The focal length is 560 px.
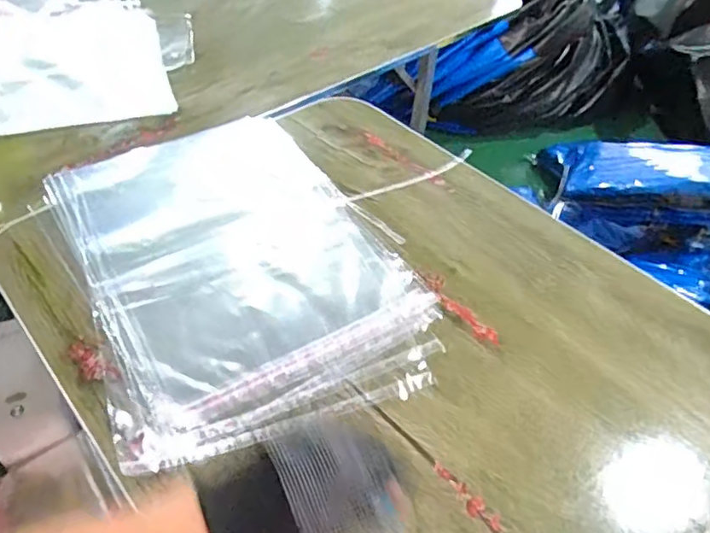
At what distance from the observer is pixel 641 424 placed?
0.543m

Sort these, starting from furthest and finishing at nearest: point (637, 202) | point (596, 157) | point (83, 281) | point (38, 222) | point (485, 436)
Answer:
1. point (596, 157)
2. point (637, 202)
3. point (38, 222)
4. point (83, 281)
5. point (485, 436)

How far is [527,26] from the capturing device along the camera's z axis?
149.2cm

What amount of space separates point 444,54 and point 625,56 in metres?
0.701

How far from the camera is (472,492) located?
482 millimetres

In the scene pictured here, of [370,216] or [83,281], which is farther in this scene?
[370,216]

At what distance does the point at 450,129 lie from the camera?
1639 millimetres

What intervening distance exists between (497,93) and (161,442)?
1.426 metres

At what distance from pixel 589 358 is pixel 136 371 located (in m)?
0.452

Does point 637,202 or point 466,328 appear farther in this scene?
point 637,202

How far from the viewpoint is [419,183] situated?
778 millimetres

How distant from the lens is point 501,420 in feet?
1.748

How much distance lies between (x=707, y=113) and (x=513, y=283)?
4.235ft

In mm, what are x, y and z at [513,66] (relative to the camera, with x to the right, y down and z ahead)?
(421, -534, 1522)

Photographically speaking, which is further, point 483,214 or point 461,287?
point 483,214

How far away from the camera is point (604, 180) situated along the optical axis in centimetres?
128.3

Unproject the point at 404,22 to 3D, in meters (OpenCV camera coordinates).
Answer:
(0.100, -0.500, 1.161)

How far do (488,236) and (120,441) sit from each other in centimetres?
47.7

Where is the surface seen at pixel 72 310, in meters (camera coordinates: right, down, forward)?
(-0.294, 0.046, 0.573)

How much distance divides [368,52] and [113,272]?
67.3cm

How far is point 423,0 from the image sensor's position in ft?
3.977

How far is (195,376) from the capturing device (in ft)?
1.757

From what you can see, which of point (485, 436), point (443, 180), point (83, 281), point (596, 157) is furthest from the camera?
point (596, 157)
